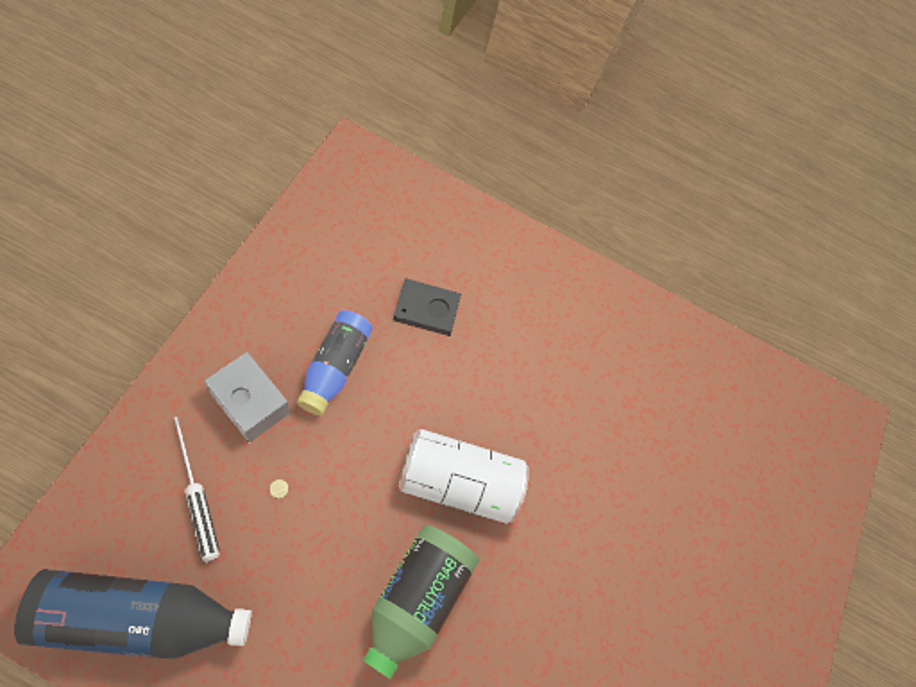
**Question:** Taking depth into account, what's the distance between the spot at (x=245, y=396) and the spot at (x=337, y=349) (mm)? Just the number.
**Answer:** 104

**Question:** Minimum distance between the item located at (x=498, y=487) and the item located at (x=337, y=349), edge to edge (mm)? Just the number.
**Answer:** 92

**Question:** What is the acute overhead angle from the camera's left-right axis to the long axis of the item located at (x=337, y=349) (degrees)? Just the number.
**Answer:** 68

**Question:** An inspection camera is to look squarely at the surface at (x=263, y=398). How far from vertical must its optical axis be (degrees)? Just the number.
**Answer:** 0

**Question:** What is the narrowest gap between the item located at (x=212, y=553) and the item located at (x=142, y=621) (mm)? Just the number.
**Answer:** 27

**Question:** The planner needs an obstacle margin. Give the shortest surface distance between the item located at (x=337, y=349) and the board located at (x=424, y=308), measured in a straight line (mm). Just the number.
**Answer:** 32

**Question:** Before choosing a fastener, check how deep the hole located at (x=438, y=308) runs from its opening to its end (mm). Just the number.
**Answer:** 6

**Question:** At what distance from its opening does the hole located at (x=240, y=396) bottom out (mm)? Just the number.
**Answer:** 7

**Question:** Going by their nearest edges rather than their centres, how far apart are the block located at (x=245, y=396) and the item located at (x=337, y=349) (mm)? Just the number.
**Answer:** 9

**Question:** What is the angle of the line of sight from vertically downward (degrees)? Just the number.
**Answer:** 25

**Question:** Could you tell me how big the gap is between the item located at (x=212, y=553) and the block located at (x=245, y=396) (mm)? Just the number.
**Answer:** 40

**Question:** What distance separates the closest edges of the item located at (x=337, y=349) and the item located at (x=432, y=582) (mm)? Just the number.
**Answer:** 156

